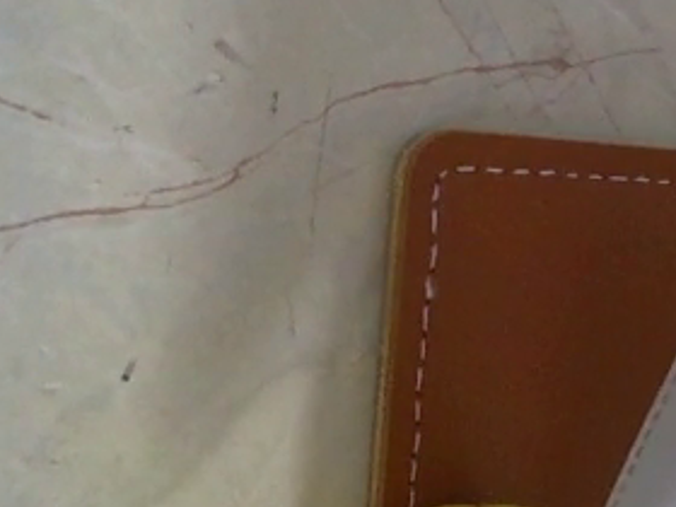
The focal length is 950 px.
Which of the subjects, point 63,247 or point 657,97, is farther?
point 657,97

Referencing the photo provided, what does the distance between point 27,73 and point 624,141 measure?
6.0 cm

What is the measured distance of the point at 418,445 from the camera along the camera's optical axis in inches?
3.56

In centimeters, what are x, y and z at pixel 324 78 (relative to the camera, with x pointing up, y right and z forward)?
(1.6, -0.1, 8.4)

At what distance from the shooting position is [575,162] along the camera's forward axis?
92 millimetres

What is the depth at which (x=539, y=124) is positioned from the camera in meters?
0.095

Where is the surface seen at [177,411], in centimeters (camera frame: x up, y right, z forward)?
(-1.3, -1.3, 8.3)

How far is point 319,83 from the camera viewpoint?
0.084m

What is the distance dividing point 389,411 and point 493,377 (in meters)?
0.011

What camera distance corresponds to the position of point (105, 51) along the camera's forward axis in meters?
0.076

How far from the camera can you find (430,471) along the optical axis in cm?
9.1

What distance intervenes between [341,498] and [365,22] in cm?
4.4

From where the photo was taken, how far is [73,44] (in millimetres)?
75

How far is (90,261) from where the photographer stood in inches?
3.09

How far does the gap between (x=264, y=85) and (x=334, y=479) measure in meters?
0.037

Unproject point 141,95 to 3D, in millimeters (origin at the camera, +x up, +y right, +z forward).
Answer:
(13, -16, 78)

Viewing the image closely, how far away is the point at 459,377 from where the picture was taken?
9.0 cm

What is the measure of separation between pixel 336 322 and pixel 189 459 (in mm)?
17

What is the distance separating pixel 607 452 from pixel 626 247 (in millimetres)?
22
